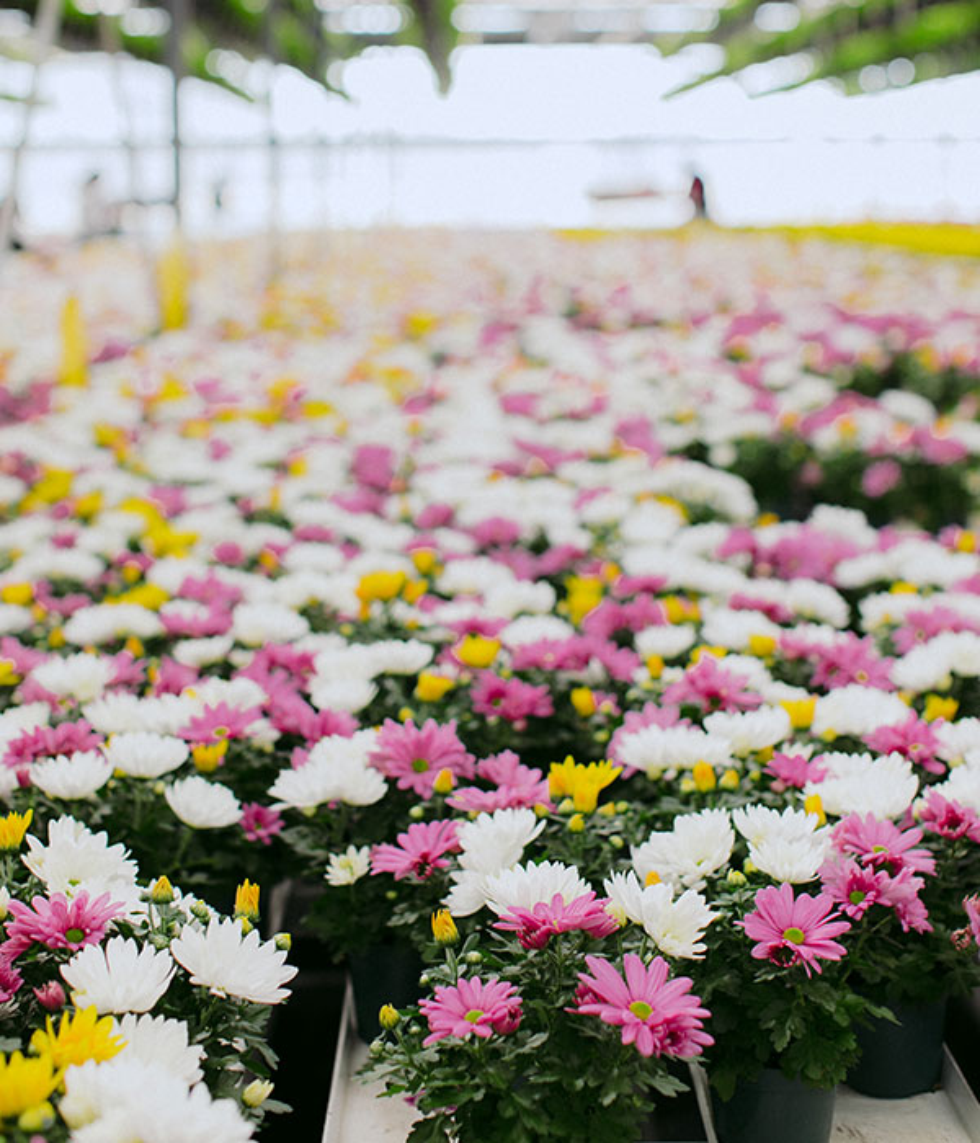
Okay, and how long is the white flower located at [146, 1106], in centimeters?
8.3 centimetres
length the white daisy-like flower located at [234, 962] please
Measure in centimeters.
6.0 centimetres
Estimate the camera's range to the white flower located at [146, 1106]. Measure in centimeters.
78.9 centimetres
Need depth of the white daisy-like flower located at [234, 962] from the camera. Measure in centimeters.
91.2 centimetres
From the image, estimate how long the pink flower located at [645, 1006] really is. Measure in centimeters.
7.3 centimetres
